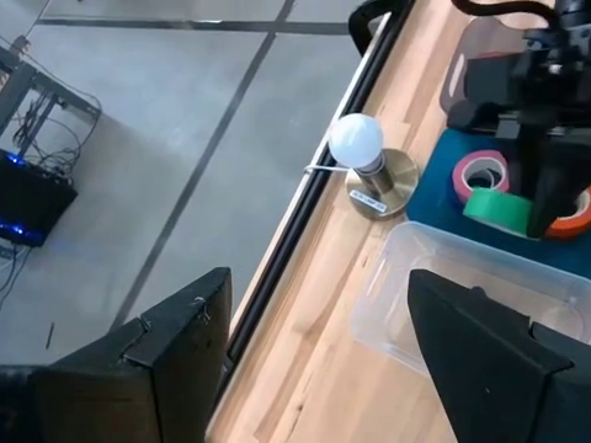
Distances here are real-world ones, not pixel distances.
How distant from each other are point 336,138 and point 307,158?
1380mm

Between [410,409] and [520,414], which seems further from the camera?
[410,409]

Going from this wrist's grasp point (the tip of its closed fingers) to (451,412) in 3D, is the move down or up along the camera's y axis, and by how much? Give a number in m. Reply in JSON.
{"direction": "down", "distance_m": 0.021}

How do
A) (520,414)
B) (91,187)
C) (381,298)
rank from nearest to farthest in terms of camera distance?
(520,414), (381,298), (91,187)

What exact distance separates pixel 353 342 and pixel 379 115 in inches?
12.93

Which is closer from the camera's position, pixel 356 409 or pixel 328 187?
pixel 356 409

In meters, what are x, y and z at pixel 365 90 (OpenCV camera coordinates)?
(0.106, -0.202, 0.617)

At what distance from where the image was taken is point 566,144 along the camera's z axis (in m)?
0.28

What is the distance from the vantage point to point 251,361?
1.812 feet

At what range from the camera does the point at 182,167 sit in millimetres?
2236

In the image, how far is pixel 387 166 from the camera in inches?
19.10

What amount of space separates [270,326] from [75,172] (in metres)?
2.78

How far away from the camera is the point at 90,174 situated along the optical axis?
106.83 inches

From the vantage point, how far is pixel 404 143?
0.56 metres

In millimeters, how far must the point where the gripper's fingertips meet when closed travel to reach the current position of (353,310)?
413

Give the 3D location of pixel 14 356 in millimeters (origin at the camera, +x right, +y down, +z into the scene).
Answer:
(-1739, 833, 2388)

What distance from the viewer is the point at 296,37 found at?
2.13m

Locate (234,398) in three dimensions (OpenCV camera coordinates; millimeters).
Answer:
(-84, 244, 544)

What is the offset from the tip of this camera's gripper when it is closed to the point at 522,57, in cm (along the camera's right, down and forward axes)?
(14.1, -12.8, 15.4)

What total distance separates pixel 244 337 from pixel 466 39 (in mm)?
489

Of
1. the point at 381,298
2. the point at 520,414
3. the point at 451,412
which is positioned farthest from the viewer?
the point at 381,298

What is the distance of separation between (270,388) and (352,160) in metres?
0.32

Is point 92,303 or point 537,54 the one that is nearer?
point 537,54

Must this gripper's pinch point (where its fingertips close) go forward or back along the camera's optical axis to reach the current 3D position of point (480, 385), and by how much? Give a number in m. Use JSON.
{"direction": "back", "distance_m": 0.035}

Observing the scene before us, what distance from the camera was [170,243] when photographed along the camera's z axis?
2067 millimetres

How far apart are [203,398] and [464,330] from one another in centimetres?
5.5

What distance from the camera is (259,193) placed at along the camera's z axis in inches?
73.62
